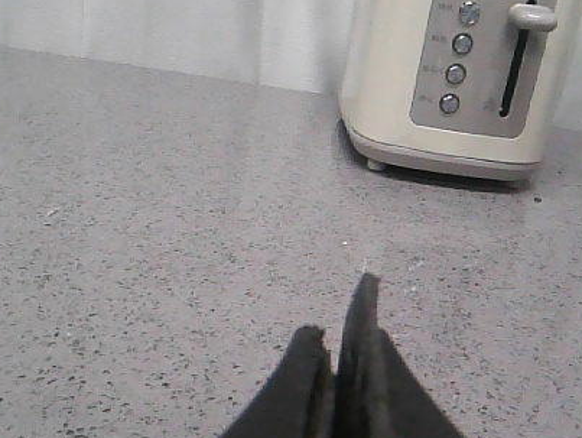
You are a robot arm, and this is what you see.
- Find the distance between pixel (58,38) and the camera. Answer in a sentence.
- Its depth is about 75.4 cm.
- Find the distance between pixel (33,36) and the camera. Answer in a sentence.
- Its depth is about 75.4 cm.
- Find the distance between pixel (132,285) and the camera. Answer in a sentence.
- Its depth is about 32.6 cm.
